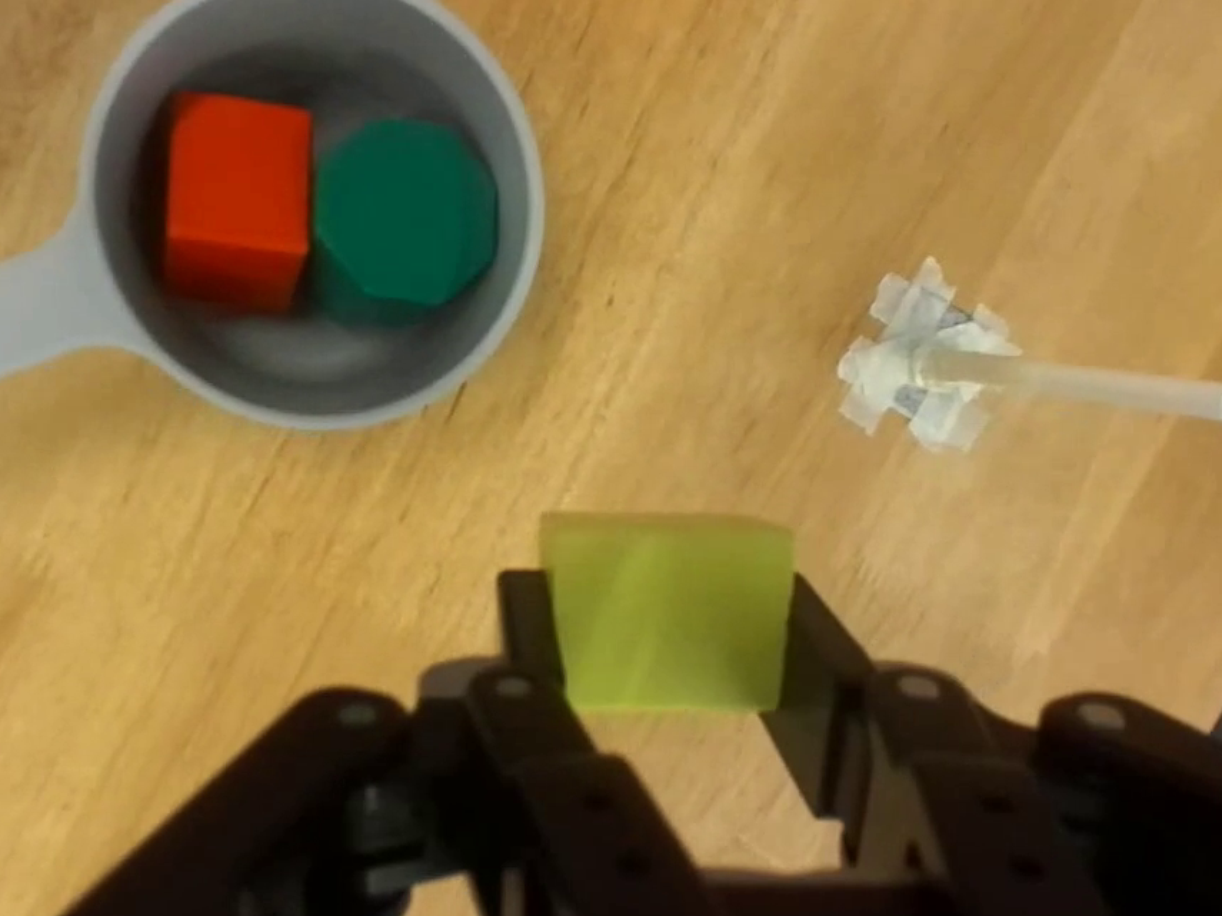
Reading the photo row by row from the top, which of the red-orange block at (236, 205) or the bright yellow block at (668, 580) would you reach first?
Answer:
the red-orange block
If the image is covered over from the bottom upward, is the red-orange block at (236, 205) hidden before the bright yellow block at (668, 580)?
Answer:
no
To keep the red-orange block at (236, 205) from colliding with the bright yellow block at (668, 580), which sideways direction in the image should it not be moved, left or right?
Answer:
right
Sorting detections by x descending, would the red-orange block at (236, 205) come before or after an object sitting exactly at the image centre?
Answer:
after
